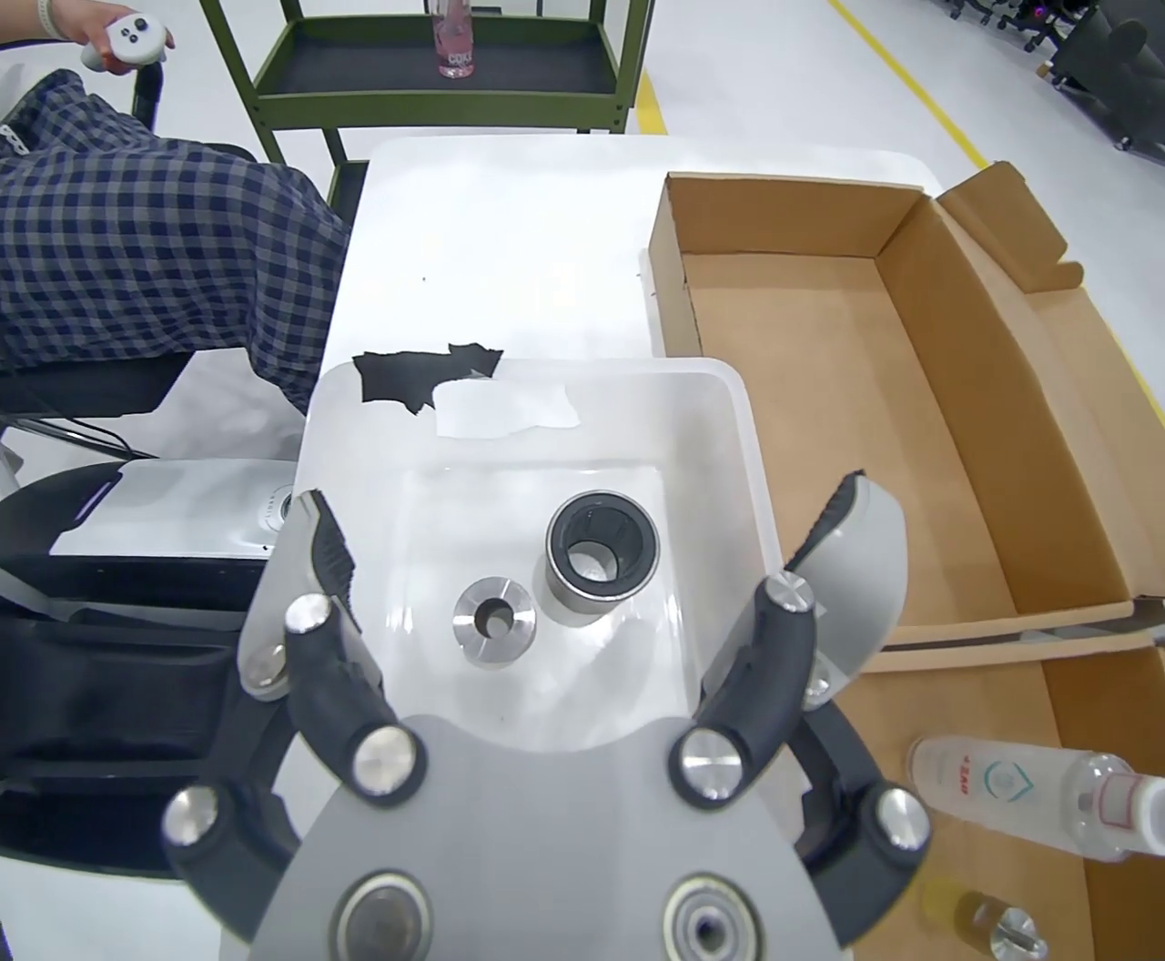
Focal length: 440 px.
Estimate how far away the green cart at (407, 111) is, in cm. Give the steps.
Physical size ~ 66.1 cm
Opposite edges: (248, 111), (629, 111)
Size in the image = 629 - 248 = 381 px
Depth = focal length * physical size / size in the image = 440 * 66.1 / 381 = 76.3 cm
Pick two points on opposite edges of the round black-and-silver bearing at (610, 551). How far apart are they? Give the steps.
Physical size ~ 5.1 cm
Opposite edges: (547, 555), (659, 548)
Size in the image = sqrt((659 - 547)**2 + (555 - 548)**2) = 112 px
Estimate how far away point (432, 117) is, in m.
0.729
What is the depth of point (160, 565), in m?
0.482
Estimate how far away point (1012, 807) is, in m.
0.158
